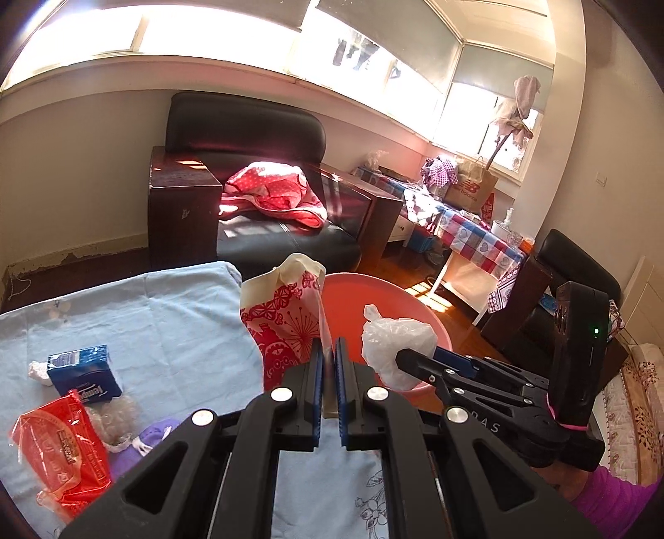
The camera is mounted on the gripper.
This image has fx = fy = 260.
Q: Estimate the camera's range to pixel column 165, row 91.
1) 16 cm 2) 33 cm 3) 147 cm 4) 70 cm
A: 4
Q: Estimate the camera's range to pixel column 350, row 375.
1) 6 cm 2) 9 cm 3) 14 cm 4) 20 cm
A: 2
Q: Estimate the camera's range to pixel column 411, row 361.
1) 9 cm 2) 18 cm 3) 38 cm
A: 2
